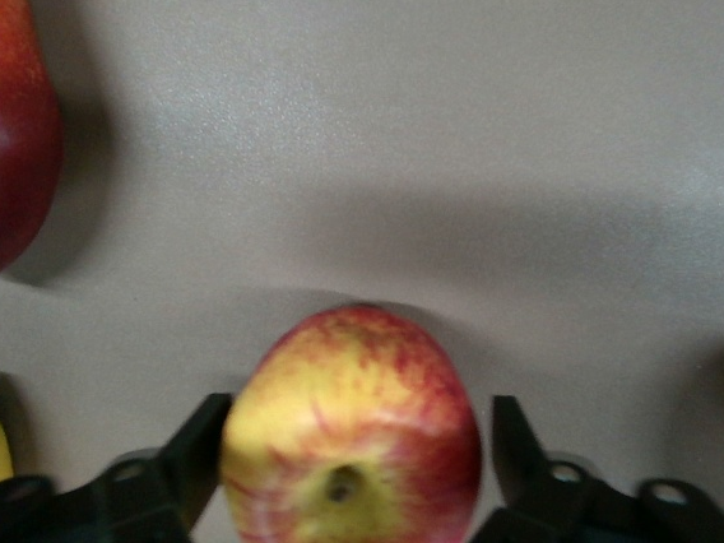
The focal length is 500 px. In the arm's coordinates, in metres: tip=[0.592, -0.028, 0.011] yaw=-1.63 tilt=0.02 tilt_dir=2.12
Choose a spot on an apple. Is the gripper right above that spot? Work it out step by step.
Apple: at (353, 442)
Going straight down, the gripper lands at: (363, 429)
Error right in the picture ~ 0.002 m
Error up in the picture ~ 0.019 m, ignoring height (the point only appears below the landing spot because of the viewpoint)
Picture right, in the arm's axes = (cos(yaw), sin(yaw)) = (cos(-1.63), sin(-1.63)) = (-0.059, -0.998)
Picture up, in the arm's axes = (-sin(yaw), cos(yaw)) = (0.998, -0.059)
Move = error right * picture right + error up * picture up = 0.002 * (-0.059, -0.998) + 0.019 * (0.998, -0.059) = (0.019, -0.003) m
Target = tip + move = (0.592, -0.028) + (0.019, -0.003) = (0.611, -0.031) m
Length of the move = sqrt(0.019**2 + (-0.003)**2) = 0.019 m
Lined up (within 0.02 m)? 0.019 < 0.02, so yes
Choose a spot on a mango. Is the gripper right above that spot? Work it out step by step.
Mango: at (8, 123)
Going straight down, the gripper lands at: (363, 429)
Error right in the picture ~ -0.091 m
Error up in the picture ~ 0.098 m
Picture right, in the arm's axes = (cos(yaw), sin(yaw)) = (cos(-1.63), sin(-1.63)) = (-0.059, -0.998)
Picture up, in the arm's axes = (-sin(yaw), cos(yaw)) = (0.998, -0.059)
Move = error right * picture right + error up * picture up = -0.091 * (-0.059, -0.998) + 0.098 * (0.998, -0.059) = (0.103, 0.085) m
Target = tip + move = (0.592, -0.028) + (0.103, 0.085) = (0.695, 0.057) m
Length of the move = sqrt(0.103**2 + 0.085**2) = 0.134 m
Lined up (within 0.02 m)? 0.134 >= 0.02, so no
